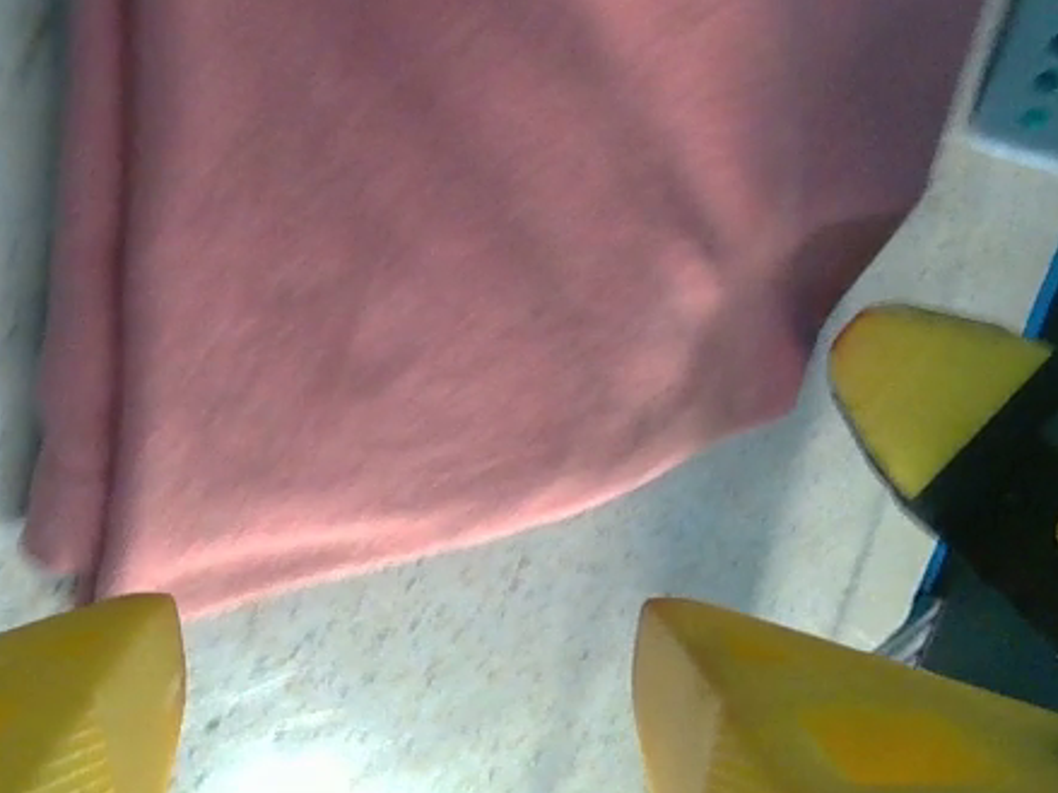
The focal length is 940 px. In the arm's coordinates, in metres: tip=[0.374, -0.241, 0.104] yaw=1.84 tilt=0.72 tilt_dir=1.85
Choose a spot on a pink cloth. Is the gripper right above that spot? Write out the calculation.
Pink cloth: at (519, 56)
Spot straight below the gripper: (71, 345)
Gap right in the image ≈ 0.088 m
Gap up in the image ≈ 0.035 m
Image right, in the arm's axes = (cos(yaw), sin(yaw)) = (cos(1.84), sin(1.84)) = (-0.266, 0.964)
Image up, in the arm's axes = (-sin(yaw), cos(yaw)) = (-0.964, -0.266)
Move = gap right * image right + gap up * image up = 0.088 * (-0.266, 0.964) + 0.035 * (-0.964, -0.266) = (-0.057, 0.076) m
Goal = tip + move = (0.374, -0.241) + (-0.057, 0.076) = (0.317, -0.165) m
Length of the move = sqrt((-0.057)^2 + 0.076^2) = 0.095 m
Lined up (within 0.02 m)? 0.095 >= 0.02, so no
